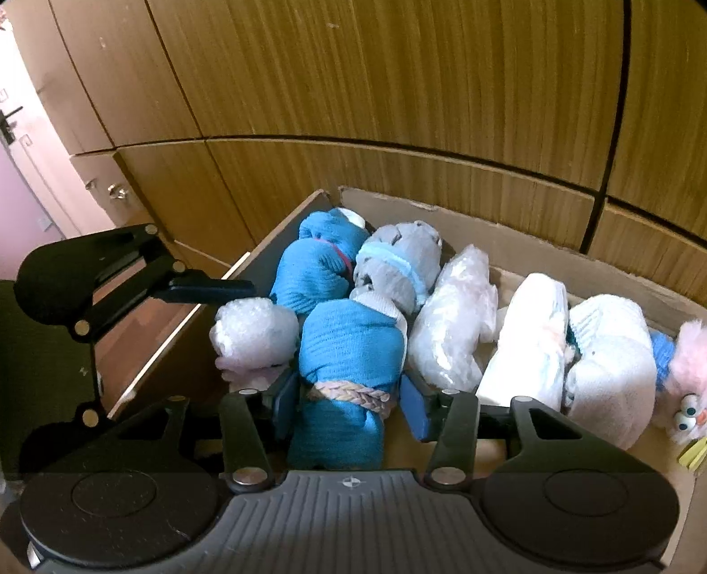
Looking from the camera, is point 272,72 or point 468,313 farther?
point 272,72

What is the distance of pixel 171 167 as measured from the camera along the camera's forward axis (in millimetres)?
420

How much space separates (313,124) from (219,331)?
153mm

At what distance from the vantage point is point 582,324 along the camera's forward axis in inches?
6.12

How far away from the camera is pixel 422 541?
0.040 m

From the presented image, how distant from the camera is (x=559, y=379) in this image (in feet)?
0.436

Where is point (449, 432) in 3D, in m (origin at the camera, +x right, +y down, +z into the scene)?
(0.023, 0.034, 0.073)

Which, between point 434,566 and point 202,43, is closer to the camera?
point 434,566

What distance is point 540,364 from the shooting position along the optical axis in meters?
0.136

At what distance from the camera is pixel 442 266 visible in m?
0.225

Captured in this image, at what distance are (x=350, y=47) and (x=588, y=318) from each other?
0.199m

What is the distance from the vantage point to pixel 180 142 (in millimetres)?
350

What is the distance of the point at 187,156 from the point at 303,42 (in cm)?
26.6

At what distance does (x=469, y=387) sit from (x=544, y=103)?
14.2 cm

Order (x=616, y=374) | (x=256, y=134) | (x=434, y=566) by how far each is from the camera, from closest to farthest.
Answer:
1. (x=434, y=566)
2. (x=616, y=374)
3. (x=256, y=134)

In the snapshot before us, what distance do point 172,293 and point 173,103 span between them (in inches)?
10.09

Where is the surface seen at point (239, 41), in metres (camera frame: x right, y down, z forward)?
(-0.081, -0.179, 0.190)

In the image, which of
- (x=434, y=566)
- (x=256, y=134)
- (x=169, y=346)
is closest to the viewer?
(x=434, y=566)

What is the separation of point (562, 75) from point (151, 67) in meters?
0.378

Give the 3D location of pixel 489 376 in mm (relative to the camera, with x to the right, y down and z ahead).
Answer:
(66, 42, 152)

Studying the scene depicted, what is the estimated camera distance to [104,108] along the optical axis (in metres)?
0.416

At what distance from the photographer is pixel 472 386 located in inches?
6.25

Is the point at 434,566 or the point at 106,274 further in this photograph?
the point at 106,274
